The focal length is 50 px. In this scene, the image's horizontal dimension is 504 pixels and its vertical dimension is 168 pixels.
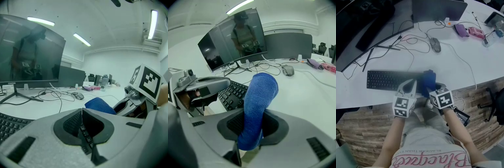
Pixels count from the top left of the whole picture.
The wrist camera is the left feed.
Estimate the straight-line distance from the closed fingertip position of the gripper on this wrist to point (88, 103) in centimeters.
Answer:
6.0

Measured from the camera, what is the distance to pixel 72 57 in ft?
9.91

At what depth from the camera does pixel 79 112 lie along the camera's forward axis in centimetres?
9.1

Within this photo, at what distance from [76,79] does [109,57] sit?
115.95 inches

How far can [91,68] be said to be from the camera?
3373mm

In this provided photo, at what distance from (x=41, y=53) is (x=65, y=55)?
310.6 cm

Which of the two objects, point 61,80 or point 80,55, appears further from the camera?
point 80,55

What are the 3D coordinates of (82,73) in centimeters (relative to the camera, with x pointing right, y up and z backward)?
(-1.5, 15.8, -69.8)

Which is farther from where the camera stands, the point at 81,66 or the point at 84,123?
the point at 81,66

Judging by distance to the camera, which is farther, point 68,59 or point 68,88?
point 68,59

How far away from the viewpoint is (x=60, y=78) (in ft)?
1.64

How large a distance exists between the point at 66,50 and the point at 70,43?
1.889ft

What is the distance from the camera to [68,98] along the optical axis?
347mm

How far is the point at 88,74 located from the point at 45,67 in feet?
11.11

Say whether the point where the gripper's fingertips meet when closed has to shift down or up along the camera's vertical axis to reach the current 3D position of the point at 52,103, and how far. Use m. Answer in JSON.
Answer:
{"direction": "down", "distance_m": 0.060}

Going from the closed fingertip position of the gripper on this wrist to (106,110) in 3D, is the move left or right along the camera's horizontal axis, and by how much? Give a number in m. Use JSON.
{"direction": "right", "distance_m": 0.068}

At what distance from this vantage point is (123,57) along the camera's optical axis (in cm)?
213.5

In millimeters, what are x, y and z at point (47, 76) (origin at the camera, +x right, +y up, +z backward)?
(-243, 53, -283)

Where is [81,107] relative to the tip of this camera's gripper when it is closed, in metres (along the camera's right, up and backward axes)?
(-0.015, -0.083, -0.156)

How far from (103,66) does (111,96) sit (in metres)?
2.78

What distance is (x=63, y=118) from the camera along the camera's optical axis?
59 mm

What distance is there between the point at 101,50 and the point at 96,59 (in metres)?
0.73

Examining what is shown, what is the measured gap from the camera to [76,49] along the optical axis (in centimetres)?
314.3

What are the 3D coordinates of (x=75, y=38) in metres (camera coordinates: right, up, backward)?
(-0.458, 2.873, -2.444)

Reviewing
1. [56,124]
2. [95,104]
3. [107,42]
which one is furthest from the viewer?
[107,42]

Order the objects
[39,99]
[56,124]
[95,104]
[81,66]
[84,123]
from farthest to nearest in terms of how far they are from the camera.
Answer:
[81,66] → [39,99] → [95,104] → [84,123] → [56,124]

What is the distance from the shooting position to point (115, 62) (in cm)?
243.1
